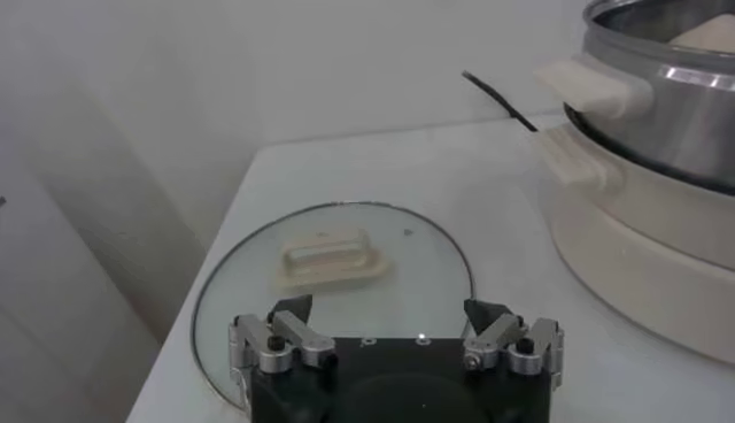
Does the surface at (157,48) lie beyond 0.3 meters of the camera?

yes

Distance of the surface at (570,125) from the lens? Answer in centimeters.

The camera is 33.1 centimeters from the surface at (570,125).

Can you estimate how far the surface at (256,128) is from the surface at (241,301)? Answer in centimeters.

~35.8 centimeters

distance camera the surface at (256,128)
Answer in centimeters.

Around 64.8 centimeters.

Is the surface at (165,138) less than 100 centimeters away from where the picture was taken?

yes

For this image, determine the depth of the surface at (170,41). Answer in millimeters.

The surface at (170,41) sits about 560 millimeters away.

